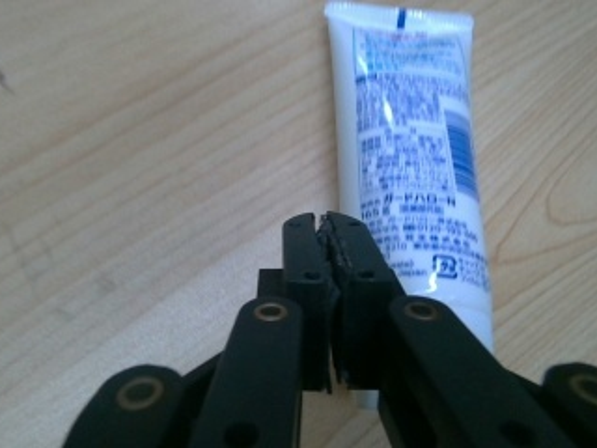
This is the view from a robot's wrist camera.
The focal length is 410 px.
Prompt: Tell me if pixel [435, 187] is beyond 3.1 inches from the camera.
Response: yep

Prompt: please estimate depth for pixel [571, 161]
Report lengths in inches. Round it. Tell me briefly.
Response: The range from the camera to pixel [571, 161] is 6 inches.

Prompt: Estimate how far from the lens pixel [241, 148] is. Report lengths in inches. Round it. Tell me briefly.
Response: The z-distance from the camera to pixel [241, 148] is 6 inches.

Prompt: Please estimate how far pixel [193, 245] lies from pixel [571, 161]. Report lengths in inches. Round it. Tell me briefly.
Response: The Euclidean distance from pixel [193, 245] to pixel [571, 161] measures 6 inches.

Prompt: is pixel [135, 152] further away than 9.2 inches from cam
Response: nope

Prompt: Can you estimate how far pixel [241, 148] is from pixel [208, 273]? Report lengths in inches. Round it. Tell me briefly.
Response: The Euclidean distance from pixel [208, 273] to pixel [241, 148] measures 2 inches.

